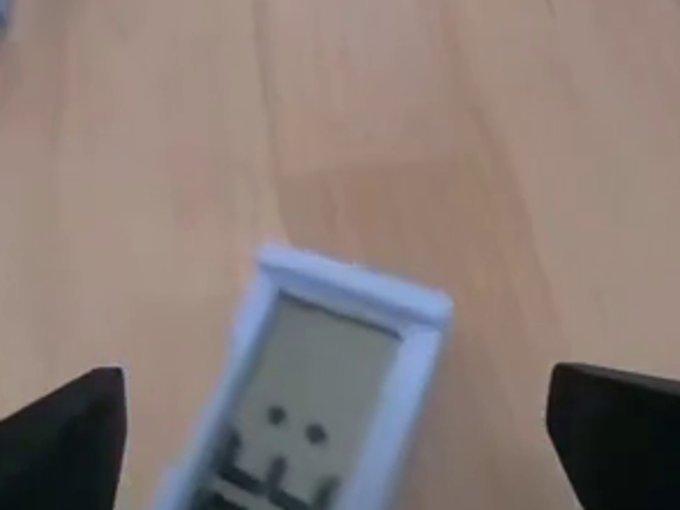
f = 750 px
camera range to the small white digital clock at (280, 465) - 11.7 cm
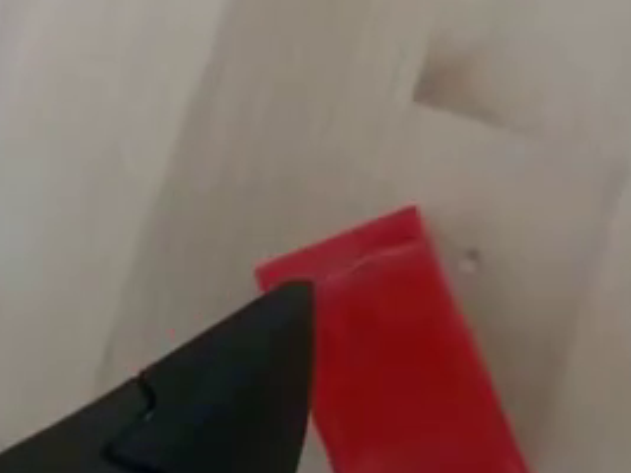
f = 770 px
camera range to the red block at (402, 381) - 14.6 cm
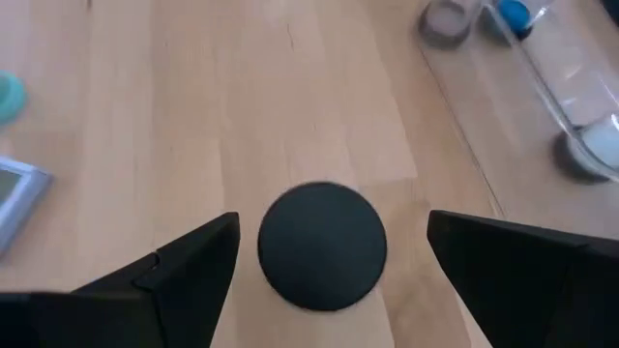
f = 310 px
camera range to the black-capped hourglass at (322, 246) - 11.0 cm
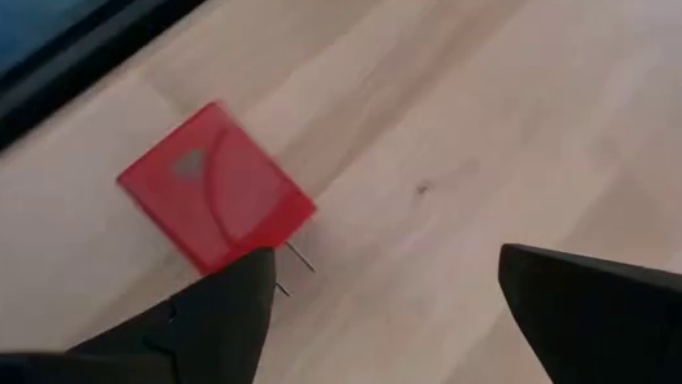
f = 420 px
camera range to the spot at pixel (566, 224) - 19.5 cm
